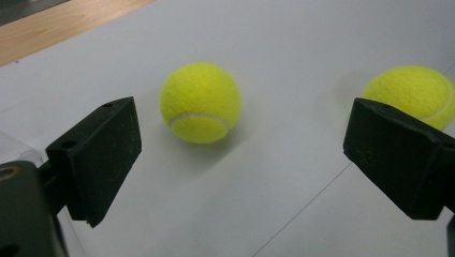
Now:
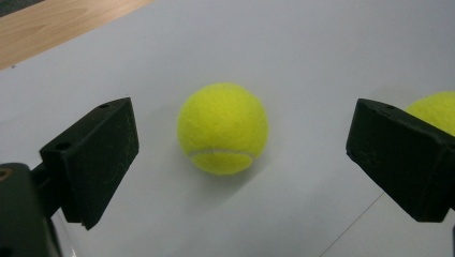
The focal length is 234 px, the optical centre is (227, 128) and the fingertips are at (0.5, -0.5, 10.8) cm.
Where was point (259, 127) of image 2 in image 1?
[229, 96]
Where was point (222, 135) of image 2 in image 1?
[196, 100]
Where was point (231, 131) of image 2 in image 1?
[204, 96]
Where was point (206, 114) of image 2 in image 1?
[182, 83]
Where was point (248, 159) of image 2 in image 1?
[221, 124]
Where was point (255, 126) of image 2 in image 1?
[226, 95]
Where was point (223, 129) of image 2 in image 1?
[197, 95]
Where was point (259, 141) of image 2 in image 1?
[230, 108]
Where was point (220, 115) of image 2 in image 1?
[194, 83]
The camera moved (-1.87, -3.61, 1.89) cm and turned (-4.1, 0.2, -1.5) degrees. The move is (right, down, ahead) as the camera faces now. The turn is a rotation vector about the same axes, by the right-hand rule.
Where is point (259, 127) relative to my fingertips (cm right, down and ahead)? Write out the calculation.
Same point in image 1: (229, 96)
Lens distortion: small
Corrected for the turn = (229, 96) rotated by (4.1, -0.2, 1.5) degrees = (229, 79)
Shift in y = 79 − 127 = -48 px
Pixels from centre = 79 − 128 = -49 px
Depth = (focal length × move down − pixels from centre × move ahead) / shift = (234 × (-3.61) − (-49) × 1.89) / (-48) = (-844.74 − (-92.61)) / (-48) = -752.13 / (-48) = 15.7 cm
Right of the camera = (x − centre x) × depth / focal length = (259 − 227) × 15.7 / 234 = 2.1 cm
Down from the camera = (y − centre y) × depth / focal length = (127 − 128) × 15.7 / 234 = -0.1 cm
Offset = (right, down, depth) − fingertips = (2.1, -0.1, 15.7) − (0.5, -0.5, 10.8) = (1.6, 0.4, 4.9) cm
Is that point where the fingertips would close? no
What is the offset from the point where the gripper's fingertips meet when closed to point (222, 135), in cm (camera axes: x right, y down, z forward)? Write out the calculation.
Same point in image 1: (196, 100)
Lens distortion: small
Corrected for the turn = (196, 100) rotated by (4.1, -0.2, 1.5) degrees = (196, 82)
Shift in y = 82 − 135 = -53 px
Pixels from centre = 82 − 128 = -46 px
Depth = (focal length × move down − pixels from centre × move ahead) / shift = (234 × (-3.61) − (-46) × 1.89) / (-53) = (-844.74 − (-86.94)) / (-53) = -757.8 / (-53) = 14.3 cm
Right of the camera = (x − centre x) × depth / focal length = (222 − 227) × 14.3 / 234 = -0.3 cm
Down from the camera = (y − centre y) × depth / focal length = (135 − 128) × 14.3 / 234 = 0.4 cm
Offset = (right, down, depth) − fingertips = (-0.3, 0.4, 14.3) − (0.5, -0.5, 10.8) = (-0.8, 0.9, 3.5) cm
Is that point where the fingertips would close? no
